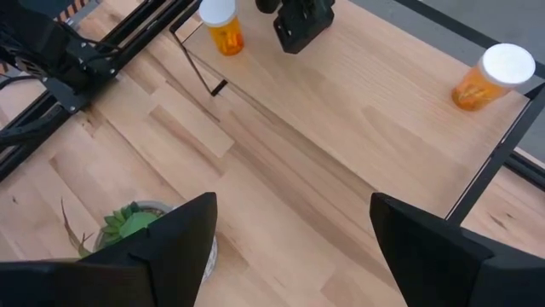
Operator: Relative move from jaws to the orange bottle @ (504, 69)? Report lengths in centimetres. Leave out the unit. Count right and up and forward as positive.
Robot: [21.4, 4.0, 18.1]
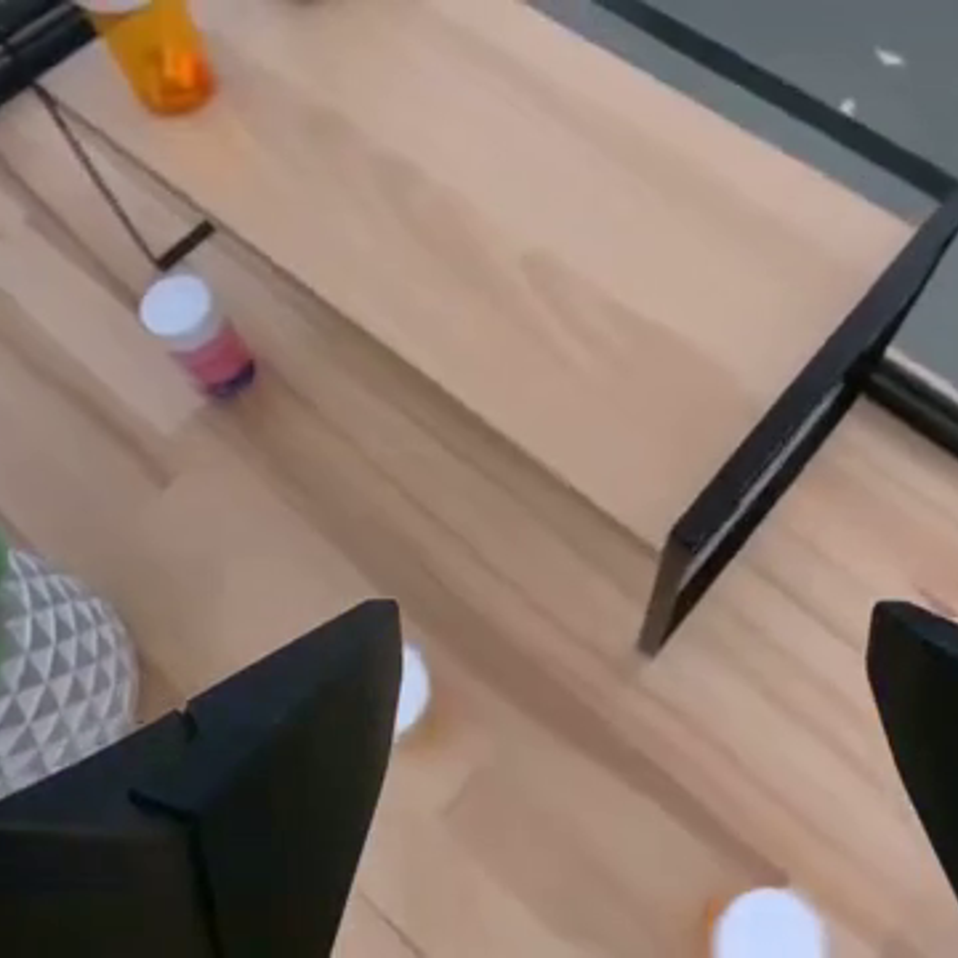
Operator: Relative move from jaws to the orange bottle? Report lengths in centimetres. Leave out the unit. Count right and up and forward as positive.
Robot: [-19.1, 10.6, 34.4]
